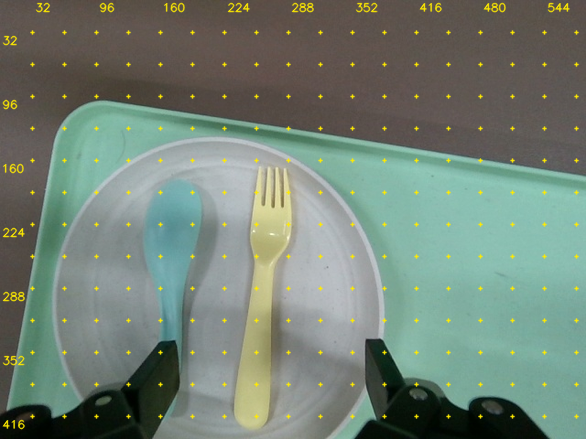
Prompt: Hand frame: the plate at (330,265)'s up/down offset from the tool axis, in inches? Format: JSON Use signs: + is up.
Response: {"up_in": 1.1}

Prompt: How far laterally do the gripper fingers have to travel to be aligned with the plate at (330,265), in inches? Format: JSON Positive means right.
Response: {"right_in": 1.3}

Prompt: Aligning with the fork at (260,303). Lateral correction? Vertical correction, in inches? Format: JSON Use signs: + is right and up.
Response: {"right_in": -0.4, "up_in": 0.1}

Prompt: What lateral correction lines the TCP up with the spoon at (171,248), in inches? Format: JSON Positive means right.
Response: {"right_in": -2.5}

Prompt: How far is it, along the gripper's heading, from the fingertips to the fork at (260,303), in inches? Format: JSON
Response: {"value_in": 2.1}

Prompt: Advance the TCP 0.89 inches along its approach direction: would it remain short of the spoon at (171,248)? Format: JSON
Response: {"value": true}

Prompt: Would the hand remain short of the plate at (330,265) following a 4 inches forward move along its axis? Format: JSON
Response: {"value": false}

